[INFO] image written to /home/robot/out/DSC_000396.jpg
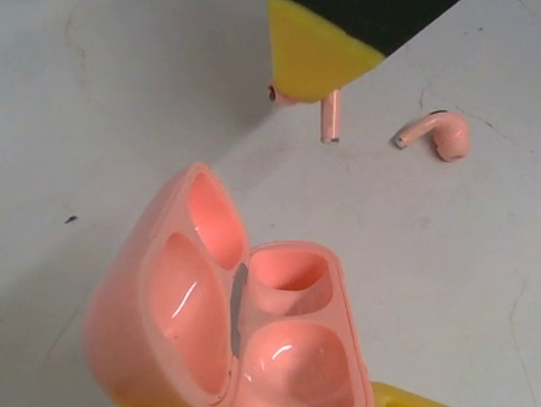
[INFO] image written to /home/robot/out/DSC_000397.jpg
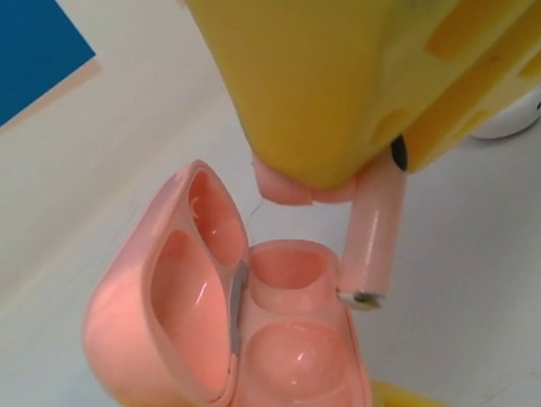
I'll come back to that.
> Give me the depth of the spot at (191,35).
The camera is separated from the spot at (191,35) by 65.3 centimeters.
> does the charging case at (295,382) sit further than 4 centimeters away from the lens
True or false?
True
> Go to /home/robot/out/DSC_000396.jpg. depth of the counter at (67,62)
The depth of the counter at (67,62) is 22.0 centimeters.
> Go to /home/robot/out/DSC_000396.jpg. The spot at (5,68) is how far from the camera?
Seen from the camera, the spot at (5,68) lies at a depth of 21.2 centimeters.
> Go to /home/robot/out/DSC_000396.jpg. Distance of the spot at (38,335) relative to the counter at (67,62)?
The segment joining the counter at (67,62) and the spot at (38,335) has a length of 12.2 centimeters.
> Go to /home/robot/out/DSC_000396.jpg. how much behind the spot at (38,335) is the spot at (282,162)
Compared with the spot at (38,335), the spot at (282,162) is farther from the lens by 5.6 centimeters.
